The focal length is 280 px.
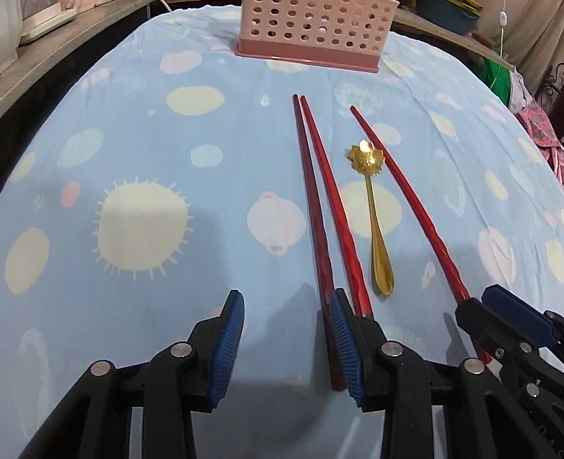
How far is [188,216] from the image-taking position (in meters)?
0.16

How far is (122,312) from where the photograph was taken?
12.4cm

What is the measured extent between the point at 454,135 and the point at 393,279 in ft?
0.65

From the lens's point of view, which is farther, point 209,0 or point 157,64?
point 209,0

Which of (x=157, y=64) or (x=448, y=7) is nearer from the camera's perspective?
(x=157, y=64)

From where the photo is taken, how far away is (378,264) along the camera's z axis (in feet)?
0.51

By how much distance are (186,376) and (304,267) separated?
9.3 cm

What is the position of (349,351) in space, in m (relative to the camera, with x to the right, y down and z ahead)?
(0.023, 0.041, 0.087)

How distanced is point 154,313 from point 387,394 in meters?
0.11

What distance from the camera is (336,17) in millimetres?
245

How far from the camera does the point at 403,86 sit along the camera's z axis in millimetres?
293

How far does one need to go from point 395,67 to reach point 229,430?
17.19 inches

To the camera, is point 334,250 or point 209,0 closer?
point 334,250

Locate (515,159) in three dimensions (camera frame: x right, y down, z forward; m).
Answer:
(0.290, -0.084, 0.250)

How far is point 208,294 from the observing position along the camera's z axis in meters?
0.14

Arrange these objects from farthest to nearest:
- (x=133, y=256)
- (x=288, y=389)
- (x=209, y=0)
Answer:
1. (x=209, y=0)
2. (x=133, y=256)
3. (x=288, y=389)

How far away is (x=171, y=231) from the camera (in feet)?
0.50

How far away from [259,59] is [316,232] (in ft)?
0.75

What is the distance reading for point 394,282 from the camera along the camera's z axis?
0.15 metres

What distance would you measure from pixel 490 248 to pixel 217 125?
23.5 cm

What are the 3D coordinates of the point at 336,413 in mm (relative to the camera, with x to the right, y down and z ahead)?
(25, 87, 110)

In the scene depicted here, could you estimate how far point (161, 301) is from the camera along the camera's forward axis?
0.13m

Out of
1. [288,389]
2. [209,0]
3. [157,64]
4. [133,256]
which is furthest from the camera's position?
[209,0]
